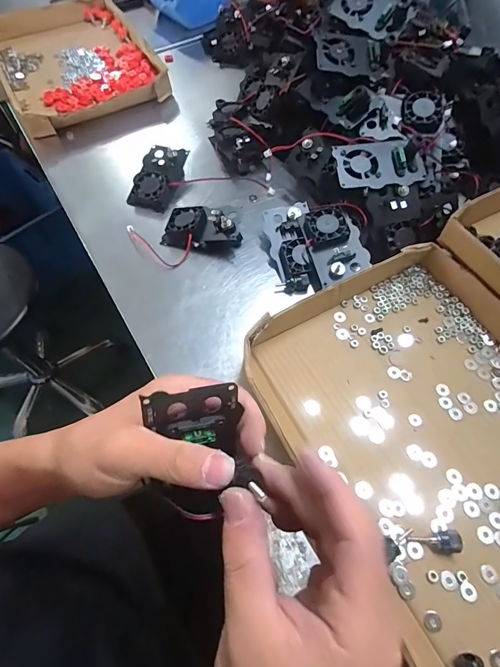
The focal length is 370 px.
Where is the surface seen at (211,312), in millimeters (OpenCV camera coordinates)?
(-40, -22, 390)

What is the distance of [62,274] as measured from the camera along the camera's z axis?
3.947ft

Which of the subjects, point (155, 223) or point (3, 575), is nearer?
point (3, 575)

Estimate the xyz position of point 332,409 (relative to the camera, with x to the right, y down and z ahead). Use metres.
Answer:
(0.073, 0.067, 0.331)

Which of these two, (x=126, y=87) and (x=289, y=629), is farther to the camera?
(x=126, y=87)

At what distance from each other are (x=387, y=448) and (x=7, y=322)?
2.342ft

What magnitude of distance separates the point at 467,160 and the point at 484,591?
1.398 feet

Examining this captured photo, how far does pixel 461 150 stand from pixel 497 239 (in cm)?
12.5

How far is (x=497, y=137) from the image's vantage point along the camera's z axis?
1.364 feet

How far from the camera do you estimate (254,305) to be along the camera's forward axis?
0.39 m

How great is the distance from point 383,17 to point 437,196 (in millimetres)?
207

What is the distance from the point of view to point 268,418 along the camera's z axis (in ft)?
0.97

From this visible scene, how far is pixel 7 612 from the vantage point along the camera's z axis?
0.26m

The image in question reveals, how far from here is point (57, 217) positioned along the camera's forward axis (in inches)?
45.19

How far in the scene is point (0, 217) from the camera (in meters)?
1.33

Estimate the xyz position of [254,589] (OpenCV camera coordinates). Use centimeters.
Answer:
(0.2, 11.1, 16.2)

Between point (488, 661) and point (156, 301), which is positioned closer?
point (488, 661)

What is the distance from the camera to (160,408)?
20.4 cm

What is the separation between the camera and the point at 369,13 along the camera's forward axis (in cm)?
42.4

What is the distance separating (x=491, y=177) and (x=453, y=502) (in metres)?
0.36

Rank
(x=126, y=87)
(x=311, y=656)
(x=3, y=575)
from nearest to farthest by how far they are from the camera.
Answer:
(x=311, y=656)
(x=3, y=575)
(x=126, y=87)

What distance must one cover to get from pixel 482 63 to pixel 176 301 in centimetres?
44.0

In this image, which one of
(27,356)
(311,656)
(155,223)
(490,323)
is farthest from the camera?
(27,356)
